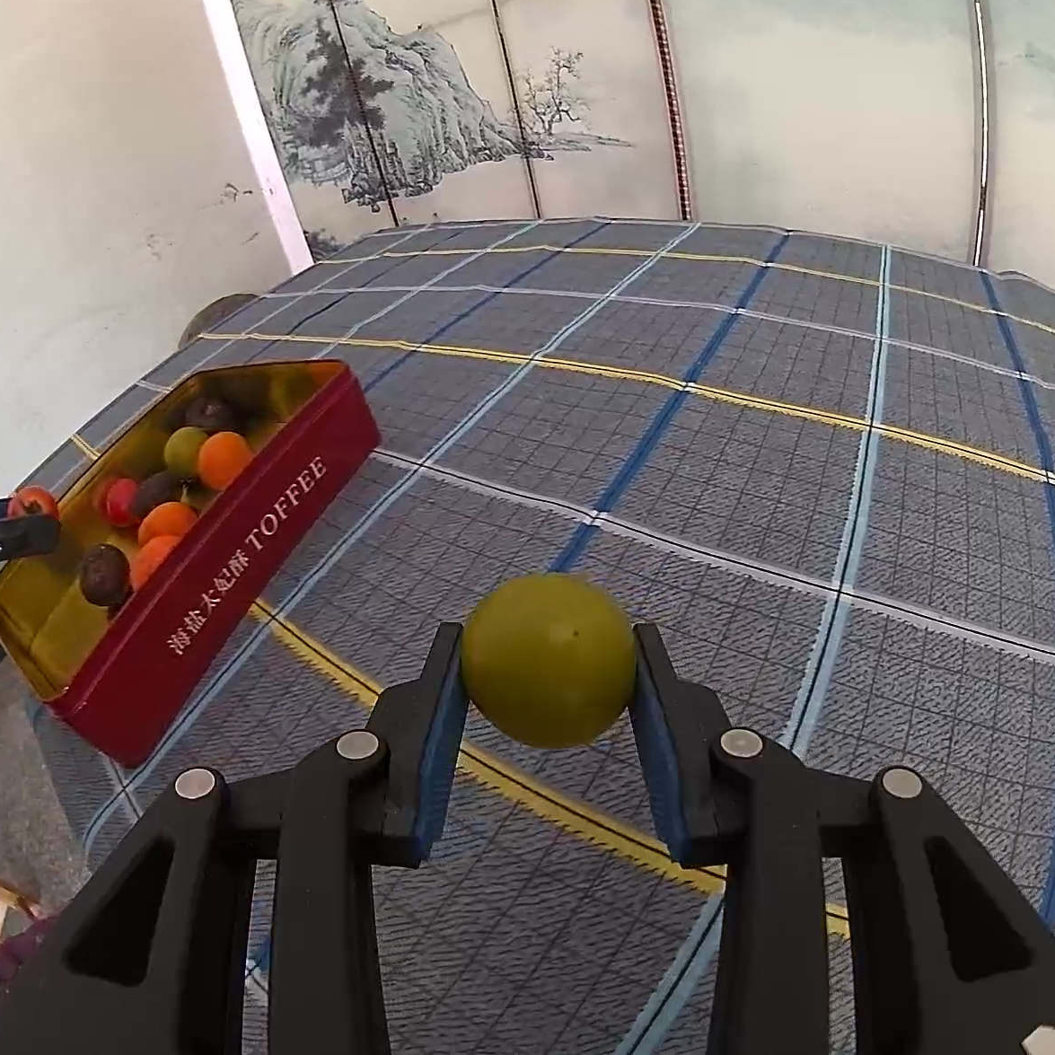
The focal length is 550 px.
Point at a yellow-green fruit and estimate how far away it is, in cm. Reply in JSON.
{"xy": [546, 655], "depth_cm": 10.0}
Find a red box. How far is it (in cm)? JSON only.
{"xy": [117, 675], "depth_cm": 16.0}
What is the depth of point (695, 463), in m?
0.247
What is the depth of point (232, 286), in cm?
160.8
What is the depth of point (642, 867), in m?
0.127
